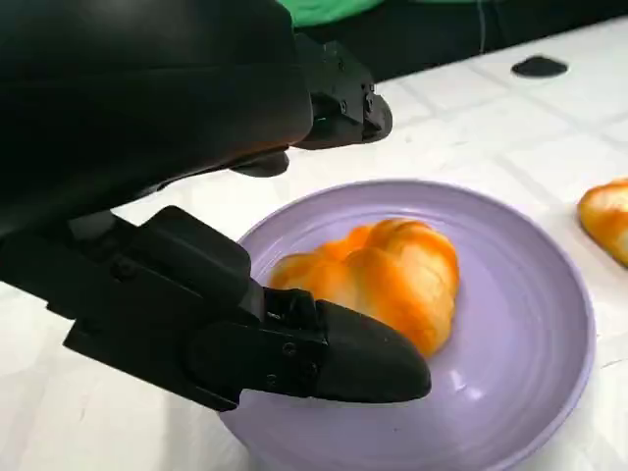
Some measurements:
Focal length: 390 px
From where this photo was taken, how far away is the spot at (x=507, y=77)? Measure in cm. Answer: 42.9
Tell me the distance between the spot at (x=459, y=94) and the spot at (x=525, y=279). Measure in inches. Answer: 10.8
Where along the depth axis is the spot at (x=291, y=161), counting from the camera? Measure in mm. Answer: 377
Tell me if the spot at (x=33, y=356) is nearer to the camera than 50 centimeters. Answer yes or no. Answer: yes
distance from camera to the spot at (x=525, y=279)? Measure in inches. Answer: 8.4
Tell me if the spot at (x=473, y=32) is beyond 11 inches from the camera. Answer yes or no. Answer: yes
